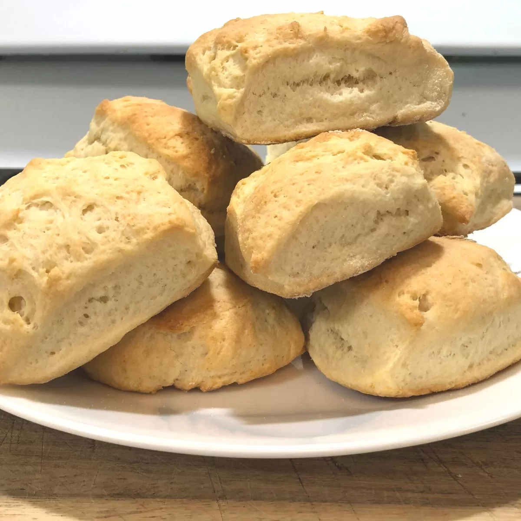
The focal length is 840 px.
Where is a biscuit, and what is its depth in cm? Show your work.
Pixel: (314, 75)
Endpoints: (187, 80), (452, 73)
Size in the image = sqrt((452 - 187)^2 + (80 - 73)^2) = 265 px
Real size: about 7.3 cm
Distance = focal length * real size / size in the image = 840 * 7.3 / 265 = 23.1 cm
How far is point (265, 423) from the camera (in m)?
0.212
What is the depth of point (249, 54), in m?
0.223
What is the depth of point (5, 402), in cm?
20.6
